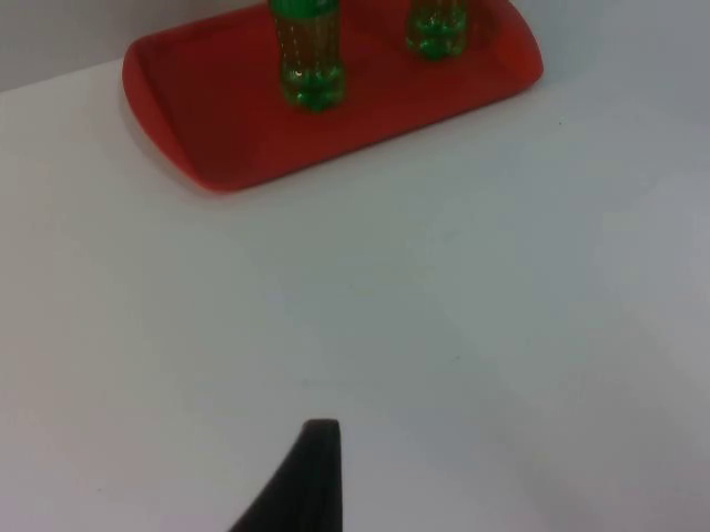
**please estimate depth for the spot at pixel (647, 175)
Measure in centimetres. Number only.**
57.1

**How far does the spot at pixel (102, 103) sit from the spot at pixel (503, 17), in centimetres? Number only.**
40.1

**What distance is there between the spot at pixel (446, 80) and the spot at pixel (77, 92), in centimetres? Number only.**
36.0

